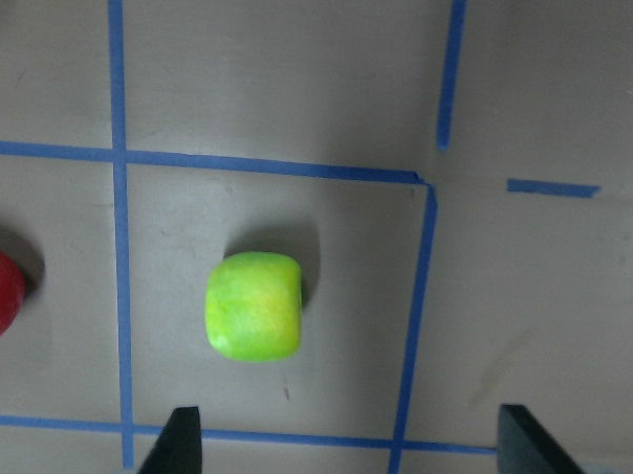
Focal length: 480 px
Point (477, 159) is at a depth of 37 centimeters.
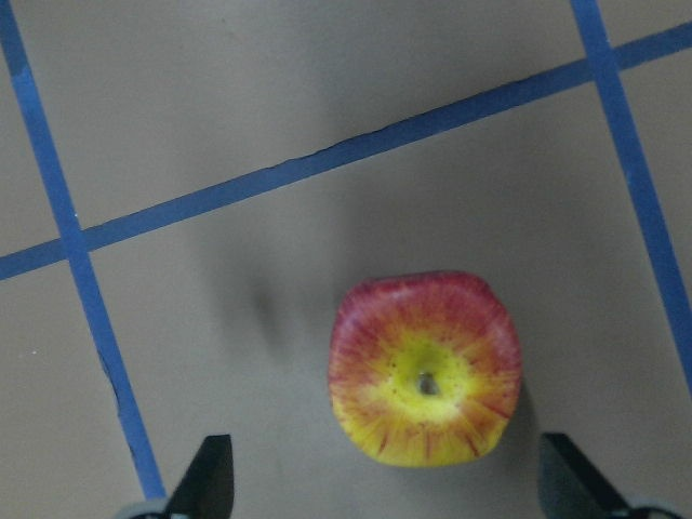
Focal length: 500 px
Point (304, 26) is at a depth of 21 centimeters.
